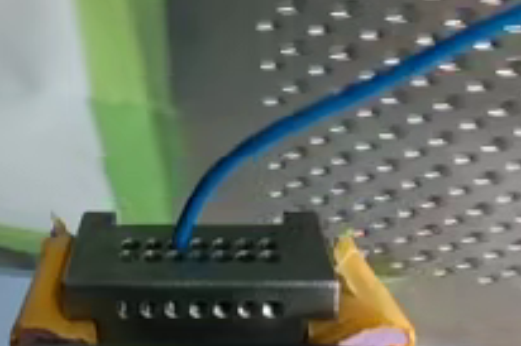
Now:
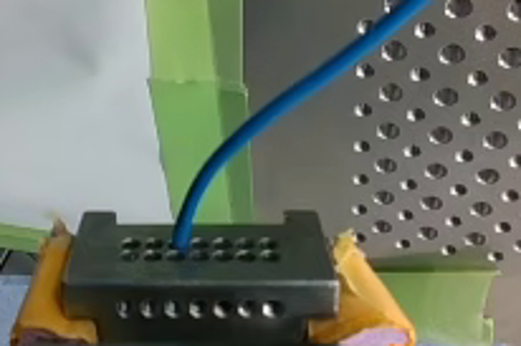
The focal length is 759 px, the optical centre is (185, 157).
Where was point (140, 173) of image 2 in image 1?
[85, 179]
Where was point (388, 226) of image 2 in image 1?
hidden
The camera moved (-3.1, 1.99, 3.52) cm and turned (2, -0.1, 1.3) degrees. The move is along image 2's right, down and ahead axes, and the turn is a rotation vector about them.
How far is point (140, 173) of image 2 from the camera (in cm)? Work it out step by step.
Match in image 1: (85, 179)
Lens distortion: small
With the camera's turn undone = (85, 179) rotated by (-2, 0.1, -1.3) degrees = (87, 208)
Disparity in x = 87 - 140 = -53 px
Pixels from centre = 87 - 185 = -98 px
Depth = (focal length × move right - pixels from centre × move ahead) / disparity = (759 × (-3.1) - (-98) × 3.52) / (-53) = (-2352.9 - (-344.96)) / (-53) = -2007.94 / (-53) = 37.9 cm
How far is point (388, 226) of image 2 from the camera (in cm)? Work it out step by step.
Match in image 1: hidden, so can't triangulate
Depth by eye ≈ 35.8 cm
